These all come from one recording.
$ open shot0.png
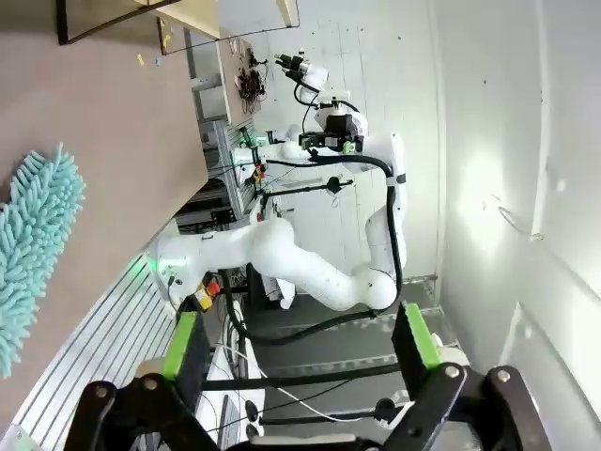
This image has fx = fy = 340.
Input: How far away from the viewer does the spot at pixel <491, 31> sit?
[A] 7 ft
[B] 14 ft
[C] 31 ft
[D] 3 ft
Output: A
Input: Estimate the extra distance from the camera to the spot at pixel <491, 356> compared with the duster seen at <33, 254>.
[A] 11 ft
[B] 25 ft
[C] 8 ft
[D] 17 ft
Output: C
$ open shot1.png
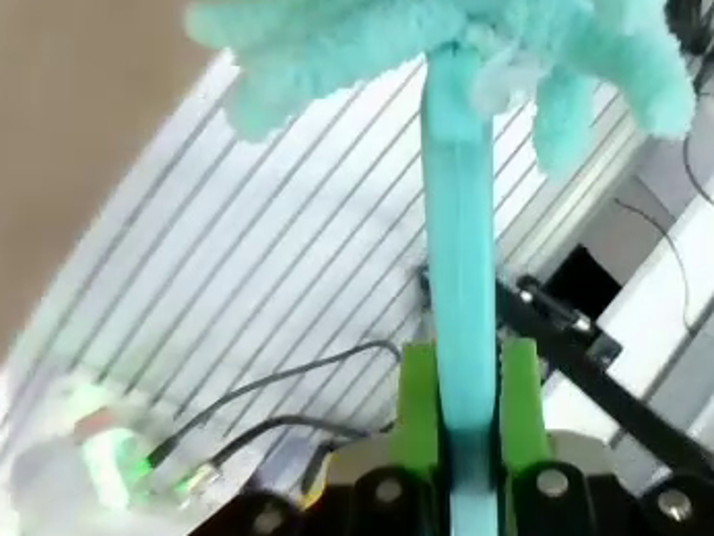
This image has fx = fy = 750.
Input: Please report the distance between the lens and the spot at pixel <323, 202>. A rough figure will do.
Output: 2 ft
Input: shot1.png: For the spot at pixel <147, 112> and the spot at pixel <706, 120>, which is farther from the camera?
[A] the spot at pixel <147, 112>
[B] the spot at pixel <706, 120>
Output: B
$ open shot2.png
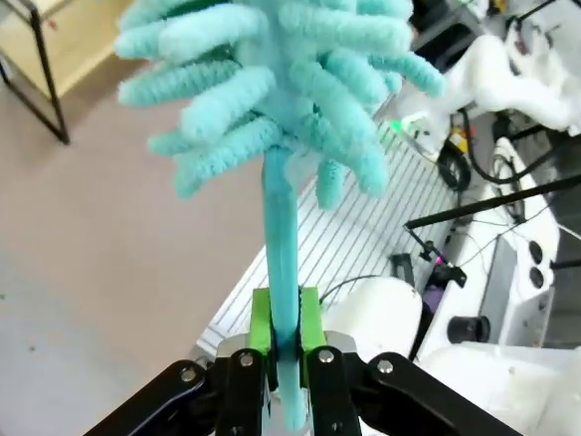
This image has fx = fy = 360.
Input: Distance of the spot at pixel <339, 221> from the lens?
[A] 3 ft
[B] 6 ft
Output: A
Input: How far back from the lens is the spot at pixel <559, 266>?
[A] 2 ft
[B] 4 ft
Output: B
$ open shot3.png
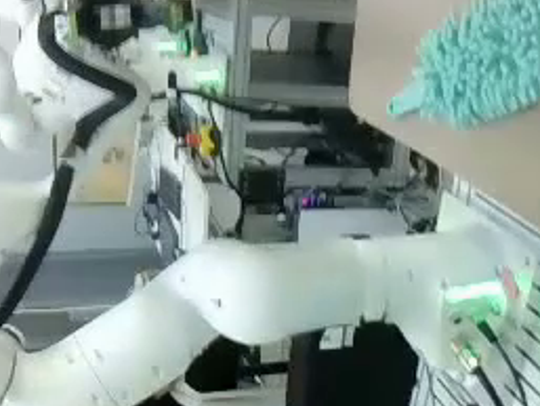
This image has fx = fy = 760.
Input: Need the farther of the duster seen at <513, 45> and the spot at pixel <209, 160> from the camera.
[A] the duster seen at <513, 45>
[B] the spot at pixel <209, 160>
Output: B
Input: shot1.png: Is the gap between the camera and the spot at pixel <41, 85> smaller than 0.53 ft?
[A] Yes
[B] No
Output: B
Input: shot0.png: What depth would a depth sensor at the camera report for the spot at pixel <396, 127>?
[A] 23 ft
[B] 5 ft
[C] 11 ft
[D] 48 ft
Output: C
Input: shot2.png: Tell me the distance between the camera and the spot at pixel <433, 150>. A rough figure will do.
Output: 4 ft
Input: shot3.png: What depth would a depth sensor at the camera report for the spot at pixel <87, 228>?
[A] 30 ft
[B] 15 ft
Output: B
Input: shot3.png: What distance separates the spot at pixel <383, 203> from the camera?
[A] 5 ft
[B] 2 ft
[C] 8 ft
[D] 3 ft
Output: C
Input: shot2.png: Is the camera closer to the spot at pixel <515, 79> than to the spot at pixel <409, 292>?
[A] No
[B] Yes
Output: A
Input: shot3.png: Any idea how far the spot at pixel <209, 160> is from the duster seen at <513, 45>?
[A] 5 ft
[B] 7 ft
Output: A
